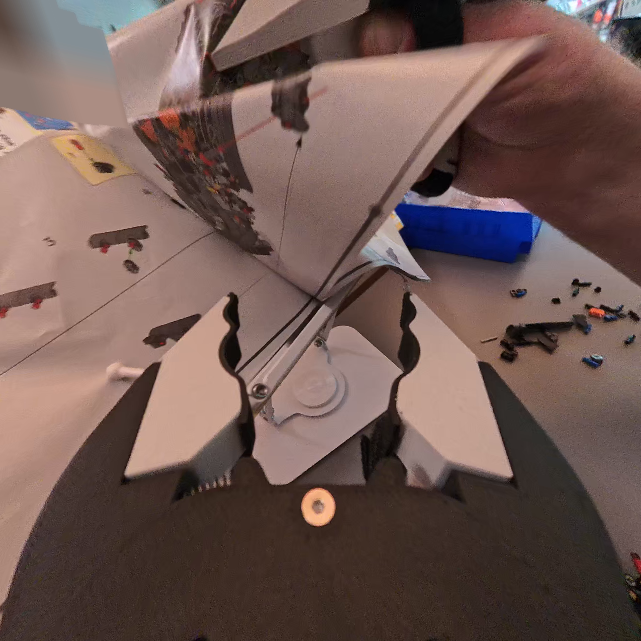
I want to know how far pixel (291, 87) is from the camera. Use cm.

It's about 9.1 cm away.

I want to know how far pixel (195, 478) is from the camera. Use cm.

It's about 6.2 cm away.

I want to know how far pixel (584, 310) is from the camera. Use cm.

It's about 39.8 cm away.

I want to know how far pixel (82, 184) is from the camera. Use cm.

It's about 16.6 cm away.

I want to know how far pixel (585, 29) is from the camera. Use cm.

It's about 11.7 cm away.

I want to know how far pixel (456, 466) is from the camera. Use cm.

It's about 5.9 cm away.

